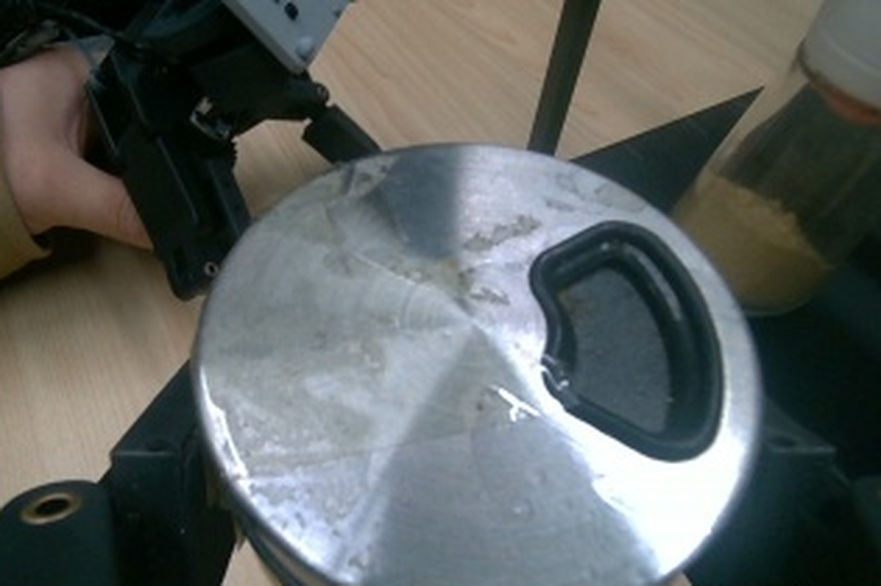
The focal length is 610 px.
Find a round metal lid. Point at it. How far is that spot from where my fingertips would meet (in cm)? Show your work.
Where the fingertips would meet: at (426, 370), depth ≈ 11.2 cm
Round metal lid: at (455, 509), depth ≈ 6.3 cm
Ahead = object depth - fingertip depth = 6.3 - 11.2 = -4.9 cm
Right of the fingertips ≈ -0.1 cm
Down from the fingertips ≈ 1.1 cm
Straight-line distance = sqrt(ahead^2 + right^2 + down^2) = sqrt((-4.9)^2 + (-0.1)^2 + 1.1^2) = 5.0 cm
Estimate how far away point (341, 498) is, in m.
0.063
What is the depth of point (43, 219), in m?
0.223
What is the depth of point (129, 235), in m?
0.227
